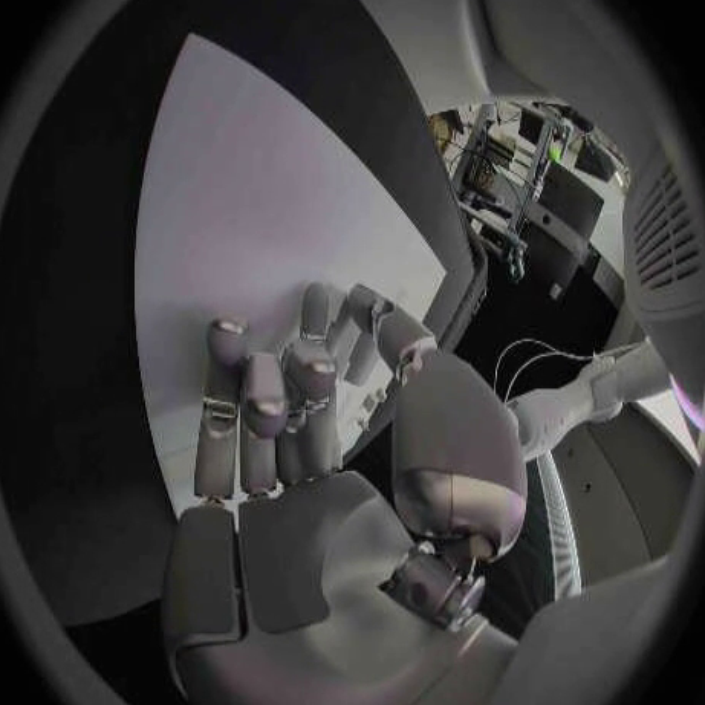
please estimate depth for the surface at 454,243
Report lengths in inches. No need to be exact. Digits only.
12
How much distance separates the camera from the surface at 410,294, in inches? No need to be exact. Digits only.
10
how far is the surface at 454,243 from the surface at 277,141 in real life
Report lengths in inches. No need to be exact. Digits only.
13
